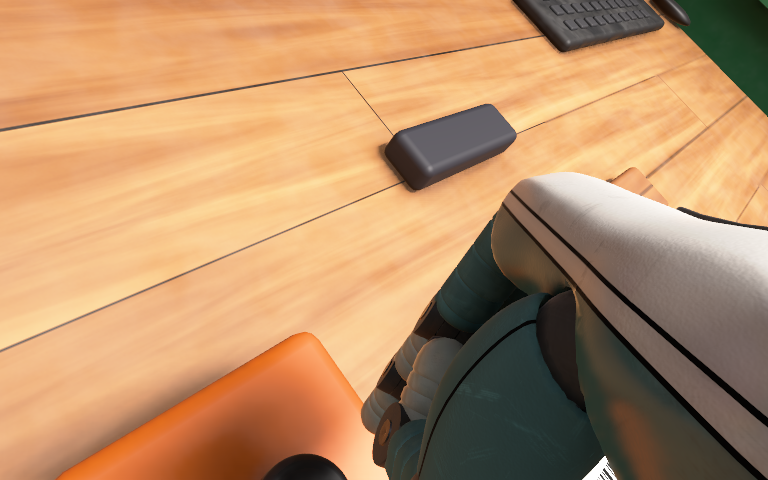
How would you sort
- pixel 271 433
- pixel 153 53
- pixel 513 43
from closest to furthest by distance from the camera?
pixel 271 433
pixel 153 53
pixel 513 43

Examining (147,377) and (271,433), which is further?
(147,377)

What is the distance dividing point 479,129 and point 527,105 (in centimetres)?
19.3

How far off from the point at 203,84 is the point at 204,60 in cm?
3.0

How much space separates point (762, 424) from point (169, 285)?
335 mm

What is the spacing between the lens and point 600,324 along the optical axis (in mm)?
74

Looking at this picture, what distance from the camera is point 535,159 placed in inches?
25.09

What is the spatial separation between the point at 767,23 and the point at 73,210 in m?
1.604

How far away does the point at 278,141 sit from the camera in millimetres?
450

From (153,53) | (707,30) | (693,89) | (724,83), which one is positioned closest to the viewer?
(153,53)

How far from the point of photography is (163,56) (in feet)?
1.442

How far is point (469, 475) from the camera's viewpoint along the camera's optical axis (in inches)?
3.60

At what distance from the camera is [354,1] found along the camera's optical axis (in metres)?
0.633

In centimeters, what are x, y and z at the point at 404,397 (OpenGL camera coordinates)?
(0.5, -4.2, -14.1)

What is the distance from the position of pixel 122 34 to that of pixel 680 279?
47.5 centimetres

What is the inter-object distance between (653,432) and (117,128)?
404 mm

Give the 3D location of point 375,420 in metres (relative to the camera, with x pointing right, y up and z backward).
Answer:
(-0.003, -0.059, -0.171)

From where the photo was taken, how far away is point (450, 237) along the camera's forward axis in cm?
48.9

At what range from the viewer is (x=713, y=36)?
4.580 feet

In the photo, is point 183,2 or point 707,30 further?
point 707,30

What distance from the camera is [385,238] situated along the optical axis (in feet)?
1.473

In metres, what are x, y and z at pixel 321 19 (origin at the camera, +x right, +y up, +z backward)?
(-0.069, 0.243, -0.579)
